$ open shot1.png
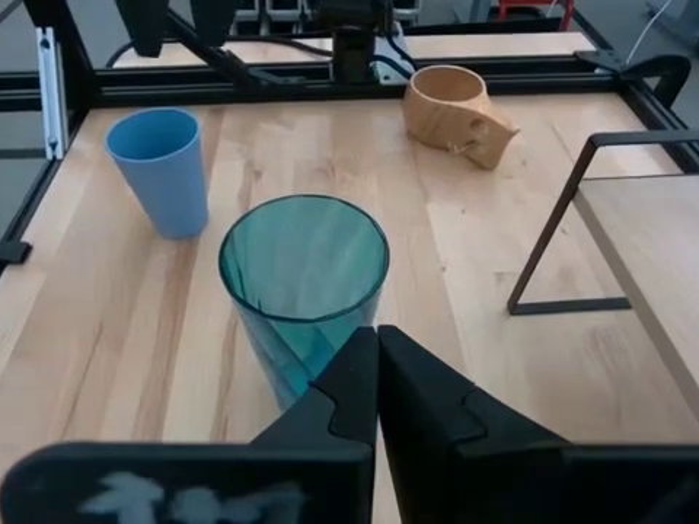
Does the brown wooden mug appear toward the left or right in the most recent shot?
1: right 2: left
1
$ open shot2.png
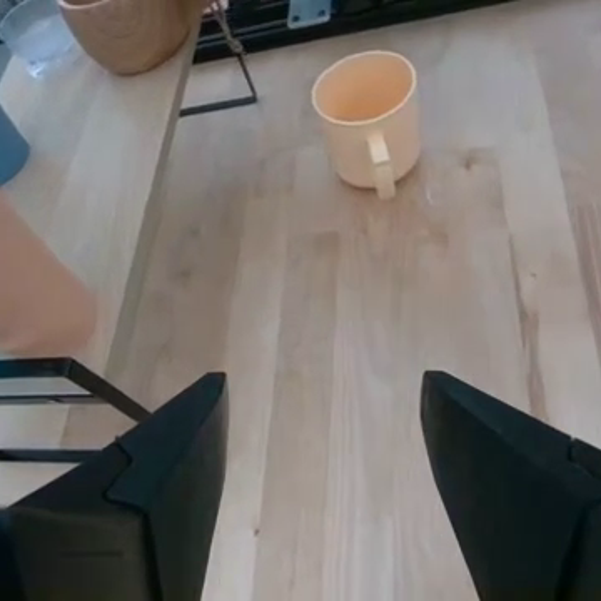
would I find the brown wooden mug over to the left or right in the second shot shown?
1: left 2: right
1
